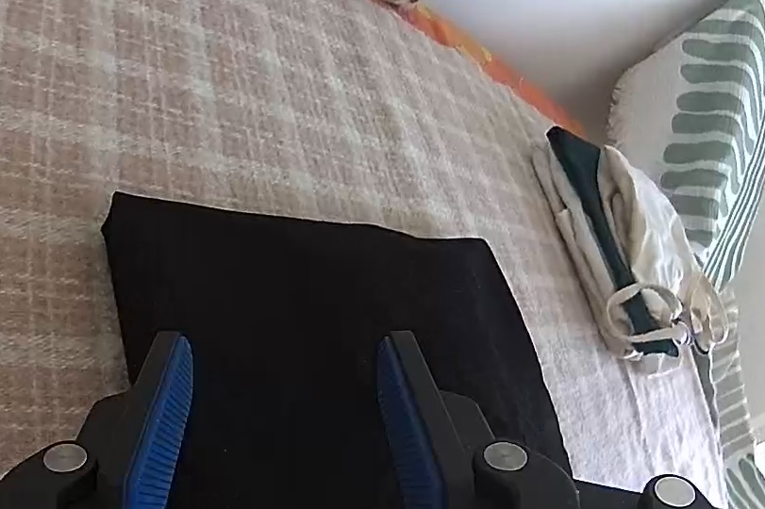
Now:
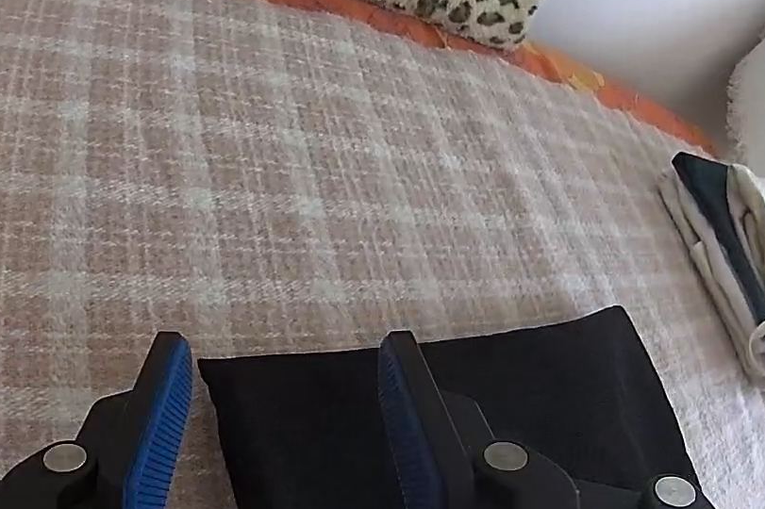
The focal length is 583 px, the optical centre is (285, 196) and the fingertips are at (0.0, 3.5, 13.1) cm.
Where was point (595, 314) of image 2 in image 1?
[458, 239]
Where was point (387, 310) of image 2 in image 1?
[262, 189]
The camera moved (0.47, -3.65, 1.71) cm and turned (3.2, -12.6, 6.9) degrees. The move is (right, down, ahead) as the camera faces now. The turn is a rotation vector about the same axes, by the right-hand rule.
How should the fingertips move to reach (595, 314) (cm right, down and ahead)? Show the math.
In image 1: (458, 239)
Lens distortion: too large to triangulate
Estimated depth ≈ 25.7 cm
Right of the camera ≈ 15.5 cm
Down from the camera ≈ 5.9 cm
From the fingertips = (right, down, depth) − fingertips = (15.5, 5.9, 25.7) − (0.0, 3.5, 13.1) = (15.5, 2.4, 12.6) cm
Between the fingers? no
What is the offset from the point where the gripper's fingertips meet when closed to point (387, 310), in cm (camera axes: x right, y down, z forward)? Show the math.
In image 1: (262, 189)
Lens distortion: small
With the camera's turn undone = (262, 189) rotated by (-3.2, 12.6, -6.9) degrees = (392, 217)
Parallax in y = 217 − 310 = -93 px
Pixels from centre = 217 − 196 = 21 px
Depth = (focal length × move down − pixels from centre × move ahead) / parallax = (583 × (-3.65) − 21 × 1.71) / (-93) = (-2127.95 − 35.91) / (-93) = -2163.86 / (-93) = 23.3 cm
Right of the camera ≈ 4.2 cm
Down from the camera ≈ 4.7 cm
From the fingertips = (right, down, depth) − fingertips = (4.2, 4.7, 23.3) − (0.0, 3.5, 13.1) = (4.2, 1.2, 10.2) cm
Between the fingers? no
